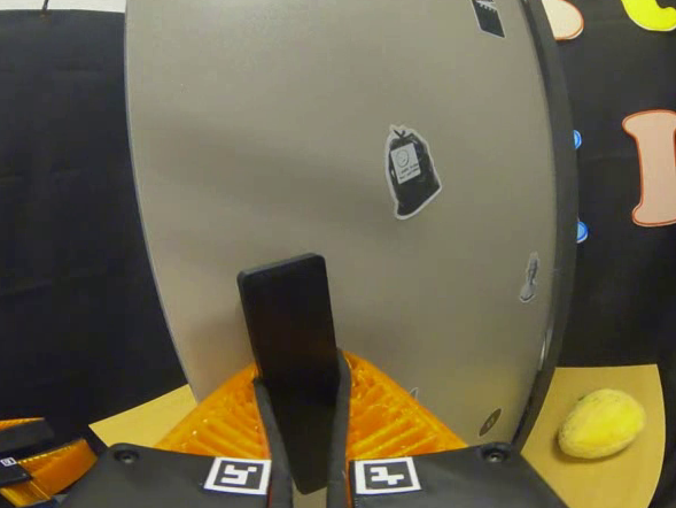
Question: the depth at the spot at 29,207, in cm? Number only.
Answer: 69.4

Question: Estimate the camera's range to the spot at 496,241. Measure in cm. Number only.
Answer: 22.6

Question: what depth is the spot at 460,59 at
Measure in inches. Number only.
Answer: 7.2

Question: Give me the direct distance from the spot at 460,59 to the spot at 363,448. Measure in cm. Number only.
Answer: 22.2

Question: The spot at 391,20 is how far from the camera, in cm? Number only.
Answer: 14.8

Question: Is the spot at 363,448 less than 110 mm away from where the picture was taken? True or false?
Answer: True

